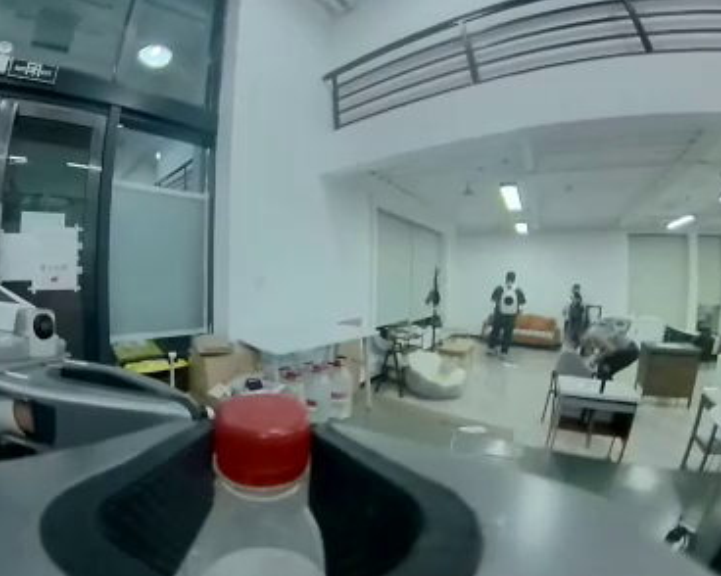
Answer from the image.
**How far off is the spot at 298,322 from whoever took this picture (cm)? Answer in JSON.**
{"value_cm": 303.2}

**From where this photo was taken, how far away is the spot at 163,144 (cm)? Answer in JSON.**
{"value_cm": 198.7}

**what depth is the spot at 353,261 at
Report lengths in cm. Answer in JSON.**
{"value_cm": 388.5}

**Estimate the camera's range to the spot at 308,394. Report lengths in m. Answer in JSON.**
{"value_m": 2.373}

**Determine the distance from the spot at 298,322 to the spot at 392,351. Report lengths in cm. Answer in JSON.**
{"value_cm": 178.1}

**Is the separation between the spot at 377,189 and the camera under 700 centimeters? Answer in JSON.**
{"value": true}

